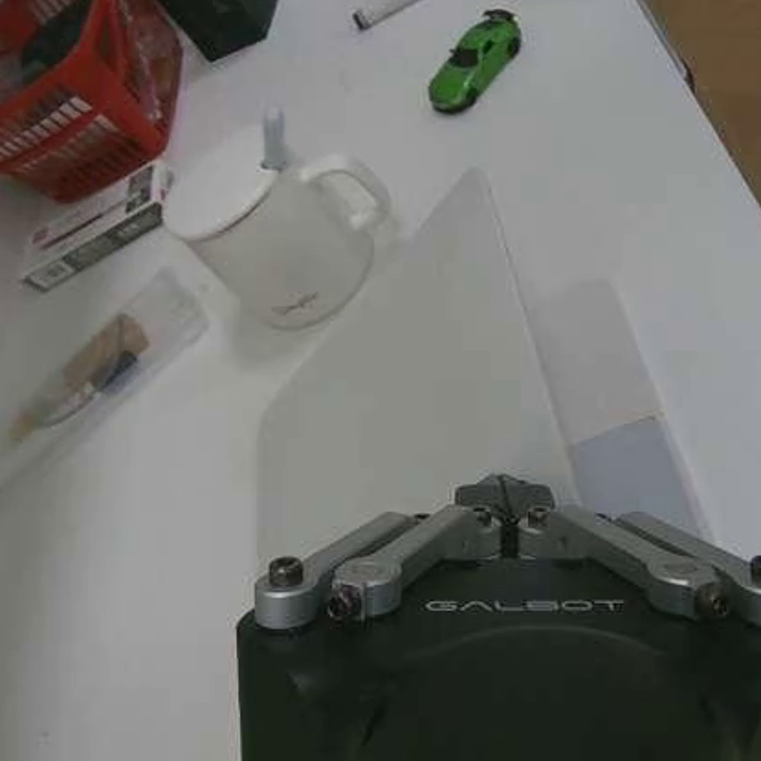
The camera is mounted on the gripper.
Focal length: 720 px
the green toy car observed depth (m)	0.492
the white lidded mug width estimate (m)	0.117
sensor-to-white lidded mug distance (m)	0.399
